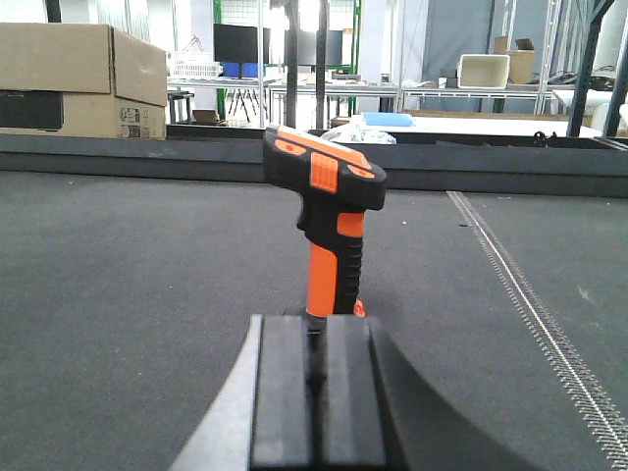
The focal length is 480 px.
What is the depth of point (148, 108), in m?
1.142
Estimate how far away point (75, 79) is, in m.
0.973
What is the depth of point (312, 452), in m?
0.077
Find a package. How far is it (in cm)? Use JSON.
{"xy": [94, 83], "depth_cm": 97.2}
